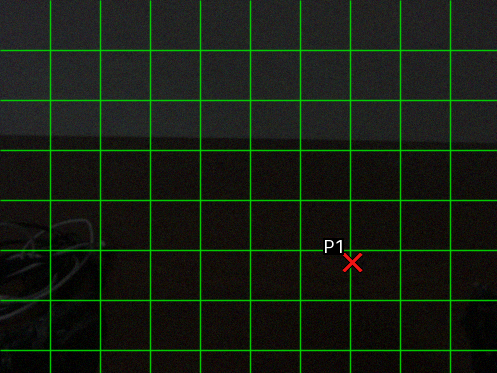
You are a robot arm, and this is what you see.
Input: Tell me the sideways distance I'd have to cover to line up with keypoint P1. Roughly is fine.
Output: right by 7 centimeters
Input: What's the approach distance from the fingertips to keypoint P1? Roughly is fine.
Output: 22 centimeters
